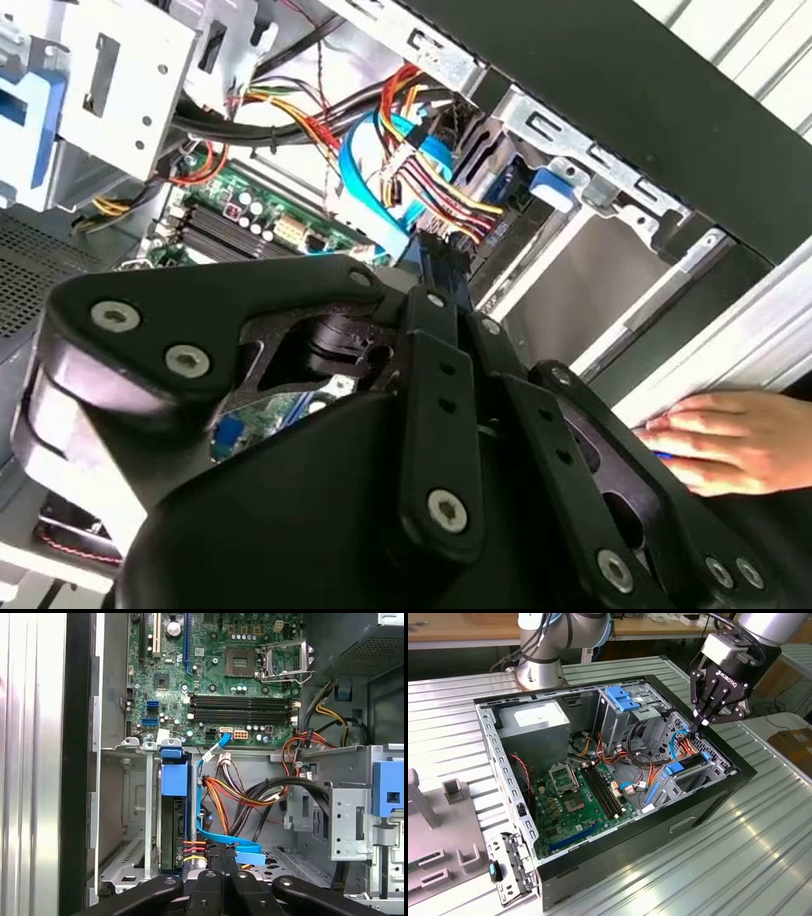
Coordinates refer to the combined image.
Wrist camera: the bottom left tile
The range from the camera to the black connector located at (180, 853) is 20.9cm.
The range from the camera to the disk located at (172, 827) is 21.1cm.
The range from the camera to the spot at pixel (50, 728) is 36.0cm.
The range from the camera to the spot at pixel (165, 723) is 34.8cm.
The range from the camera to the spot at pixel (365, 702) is 36.8cm.
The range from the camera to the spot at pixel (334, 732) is 36.6cm.
